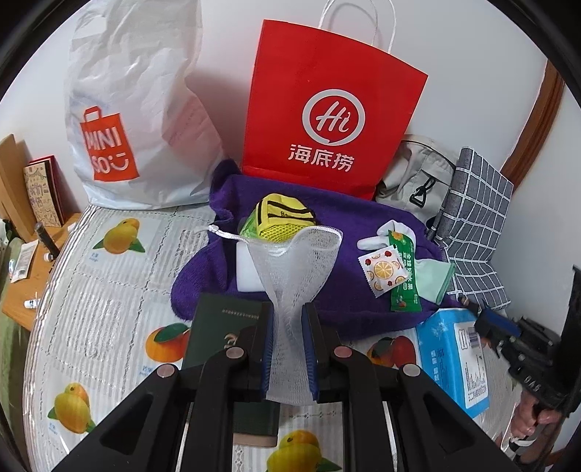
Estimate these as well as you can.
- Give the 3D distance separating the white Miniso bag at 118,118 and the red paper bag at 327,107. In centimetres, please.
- 24.7 cm
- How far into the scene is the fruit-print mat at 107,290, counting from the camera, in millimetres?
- 200 mm
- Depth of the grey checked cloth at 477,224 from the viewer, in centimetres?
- 34.1 cm
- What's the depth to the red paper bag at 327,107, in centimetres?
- 25.7 cm
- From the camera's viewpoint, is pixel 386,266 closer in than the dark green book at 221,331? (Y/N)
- N
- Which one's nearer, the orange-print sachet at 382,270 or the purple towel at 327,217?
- the orange-print sachet
